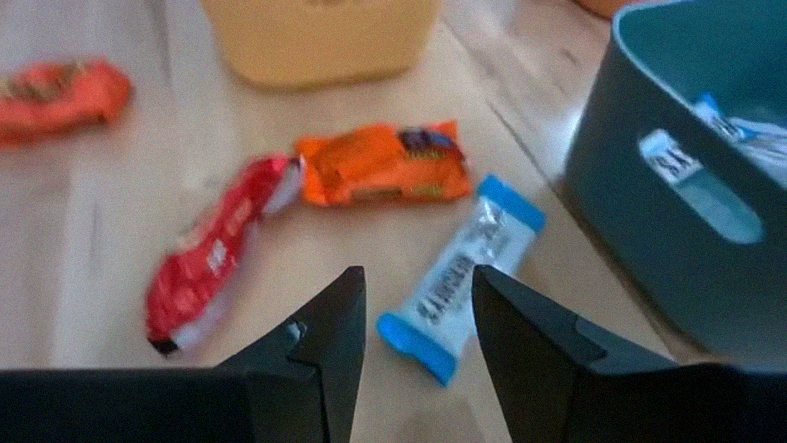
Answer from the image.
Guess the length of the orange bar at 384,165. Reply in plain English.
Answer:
It measures roughly 2.9 inches.
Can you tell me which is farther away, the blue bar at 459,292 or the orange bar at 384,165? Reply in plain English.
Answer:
The more distant is the orange bar.
